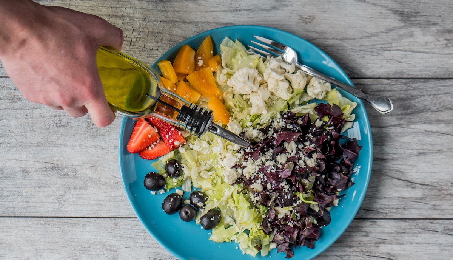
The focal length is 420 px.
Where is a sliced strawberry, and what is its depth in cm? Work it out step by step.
Position in the image: (168, 133)
Edge pixels: (149, 116), (182, 144)
Apparent span = sqrt((182 - 149)**2 + (144 - 116)**2) = 43 px
Physical span ~ 4.8 cm
Distance = focal length * physical span / apparent span = 420 * 4.8 / 43 = 46.9 cm
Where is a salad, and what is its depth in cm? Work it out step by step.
Position in the image: (274, 159)
Edge pixels: (243, 251), (290, 65)
Apparent span = sqrt((290 - 243)**2 + (251 - 65)**2) = 192 px
Physical span ~ 21.1 cm
Distance = focal length * physical span / apparent span = 420 * 21.1 / 192 = 46.2 cm
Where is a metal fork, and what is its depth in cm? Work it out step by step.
Position in the image: (293, 58)
Edge pixels: (251, 41), (392, 109)
Apparent span = sqrt((392 - 251)**2 + (109 - 41)**2) = 157 px
Physical span ~ 17.1 cm
Distance = focal length * physical span / apparent span = 420 * 17.1 / 157 = 45.7 cm
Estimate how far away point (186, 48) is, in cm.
45.9
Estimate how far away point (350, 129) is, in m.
0.472
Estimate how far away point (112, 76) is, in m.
0.374
